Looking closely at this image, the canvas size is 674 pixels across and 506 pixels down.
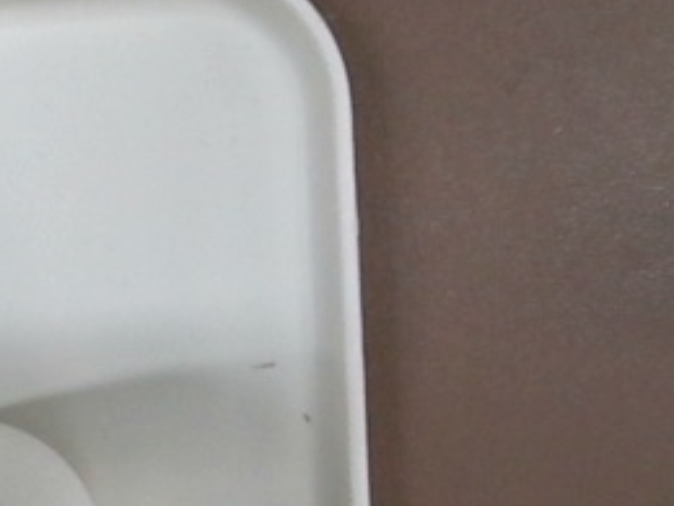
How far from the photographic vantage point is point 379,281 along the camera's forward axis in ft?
0.682

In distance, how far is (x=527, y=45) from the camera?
0.210 metres

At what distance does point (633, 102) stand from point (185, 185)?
0.296 ft

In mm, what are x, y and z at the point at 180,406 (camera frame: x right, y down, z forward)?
(-32, 31, 203)

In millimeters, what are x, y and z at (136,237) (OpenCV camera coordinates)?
(-42, -3, 204)

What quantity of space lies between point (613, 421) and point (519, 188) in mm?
50

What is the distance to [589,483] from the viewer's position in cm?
20.7

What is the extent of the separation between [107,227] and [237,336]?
0.035 m

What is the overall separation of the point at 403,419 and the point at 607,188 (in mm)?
61

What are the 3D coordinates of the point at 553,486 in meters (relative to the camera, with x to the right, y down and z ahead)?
(0.043, 0.047, 0.206)

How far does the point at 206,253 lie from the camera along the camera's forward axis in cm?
20.4

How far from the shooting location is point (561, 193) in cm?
20.9

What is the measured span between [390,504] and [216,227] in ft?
0.219

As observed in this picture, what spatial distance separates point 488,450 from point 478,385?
13mm

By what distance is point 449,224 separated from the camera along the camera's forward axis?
0.208 metres

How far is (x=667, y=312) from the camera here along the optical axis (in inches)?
8.20

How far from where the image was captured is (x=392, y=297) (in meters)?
0.208

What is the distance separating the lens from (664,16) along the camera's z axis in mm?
210
